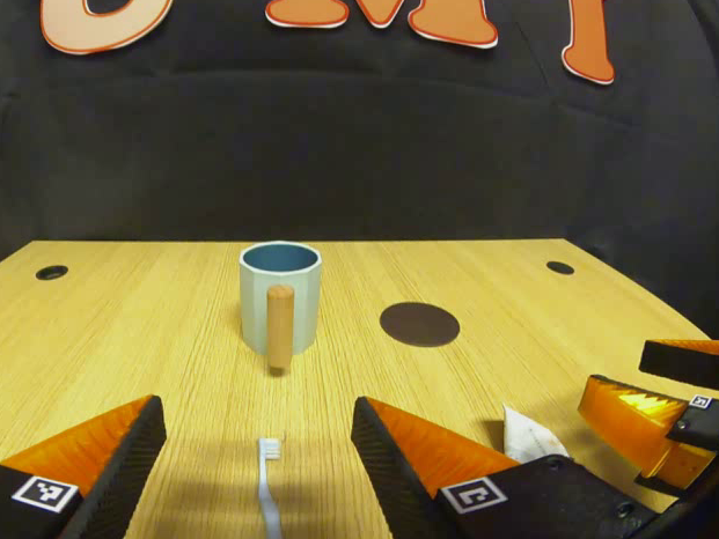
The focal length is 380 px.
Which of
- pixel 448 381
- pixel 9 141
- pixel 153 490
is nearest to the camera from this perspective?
pixel 153 490

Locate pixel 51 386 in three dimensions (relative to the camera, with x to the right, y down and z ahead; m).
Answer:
(-0.254, 0.128, 0.224)

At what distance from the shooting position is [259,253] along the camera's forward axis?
34.3cm

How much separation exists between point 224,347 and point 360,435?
23.5 cm

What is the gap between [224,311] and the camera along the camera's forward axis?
0.385 m

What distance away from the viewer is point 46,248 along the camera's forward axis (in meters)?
0.468

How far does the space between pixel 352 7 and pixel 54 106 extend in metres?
0.511

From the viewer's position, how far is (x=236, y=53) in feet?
1.373

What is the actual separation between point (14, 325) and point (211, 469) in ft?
0.995

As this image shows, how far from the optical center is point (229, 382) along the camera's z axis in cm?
28.9

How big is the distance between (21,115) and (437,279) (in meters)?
0.752

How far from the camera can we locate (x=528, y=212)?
0.644 m

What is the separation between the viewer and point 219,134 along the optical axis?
48.6 cm

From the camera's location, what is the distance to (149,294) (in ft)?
1.286

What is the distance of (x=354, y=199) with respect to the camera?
1.944 feet

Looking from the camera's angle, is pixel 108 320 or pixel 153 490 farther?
pixel 108 320

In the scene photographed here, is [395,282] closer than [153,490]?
No

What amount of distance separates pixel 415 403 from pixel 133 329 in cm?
28.8

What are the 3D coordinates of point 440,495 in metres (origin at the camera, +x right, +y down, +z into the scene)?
(0.027, 0.066, 0.079)

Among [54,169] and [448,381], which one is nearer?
[448,381]

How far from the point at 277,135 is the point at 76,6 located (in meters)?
0.430

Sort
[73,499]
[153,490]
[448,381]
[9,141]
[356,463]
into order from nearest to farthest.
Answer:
[73,499]
[153,490]
[356,463]
[448,381]
[9,141]

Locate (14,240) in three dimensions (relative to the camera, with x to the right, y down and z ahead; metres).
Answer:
(-0.676, -0.055, 0.497)
